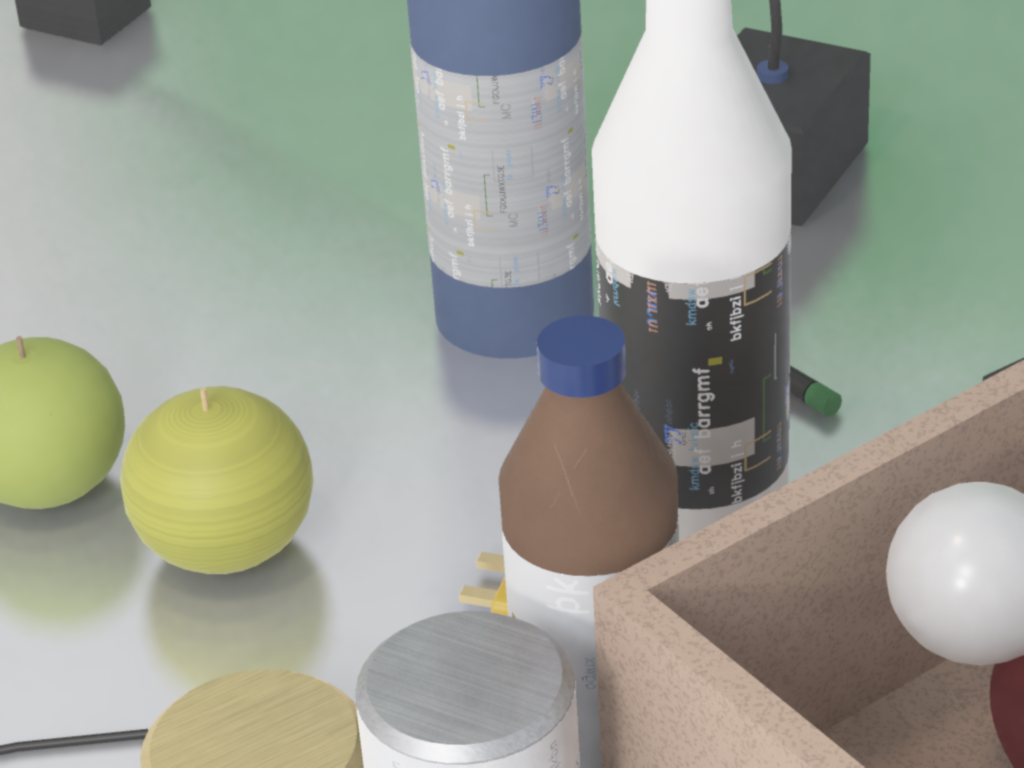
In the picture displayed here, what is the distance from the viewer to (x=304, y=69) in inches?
56.49

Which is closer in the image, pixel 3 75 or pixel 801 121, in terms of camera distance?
pixel 801 121

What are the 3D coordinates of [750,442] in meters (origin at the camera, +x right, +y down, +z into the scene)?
(0.095, 0.023, 1.028)

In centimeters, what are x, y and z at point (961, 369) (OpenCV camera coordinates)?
(20.5, -0.7, 117.5)

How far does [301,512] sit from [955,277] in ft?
1.174

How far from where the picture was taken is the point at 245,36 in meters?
1.470

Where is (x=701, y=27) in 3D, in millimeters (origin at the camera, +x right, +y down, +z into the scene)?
(69, -129, 937)

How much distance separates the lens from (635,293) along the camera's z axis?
3.244 ft

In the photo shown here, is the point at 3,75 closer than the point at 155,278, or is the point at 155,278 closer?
the point at 155,278

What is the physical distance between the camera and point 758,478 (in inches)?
41.01

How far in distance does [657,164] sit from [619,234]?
0.121ft

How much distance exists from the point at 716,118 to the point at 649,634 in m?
0.203

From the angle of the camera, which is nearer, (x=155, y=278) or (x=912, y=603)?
(x=912, y=603)

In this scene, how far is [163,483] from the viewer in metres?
1.044

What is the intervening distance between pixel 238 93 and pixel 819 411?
16.86 inches

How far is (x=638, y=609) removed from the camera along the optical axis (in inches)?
34.38

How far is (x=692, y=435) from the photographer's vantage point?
1.019 metres

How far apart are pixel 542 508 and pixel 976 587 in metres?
0.150

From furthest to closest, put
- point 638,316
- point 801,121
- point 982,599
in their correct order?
point 801,121, point 638,316, point 982,599

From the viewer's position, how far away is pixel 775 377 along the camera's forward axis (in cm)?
102.1

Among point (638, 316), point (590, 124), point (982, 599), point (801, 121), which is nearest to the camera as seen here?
point (982, 599)

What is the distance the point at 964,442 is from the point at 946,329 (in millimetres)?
253

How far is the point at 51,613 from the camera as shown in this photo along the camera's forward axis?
1.073 meters
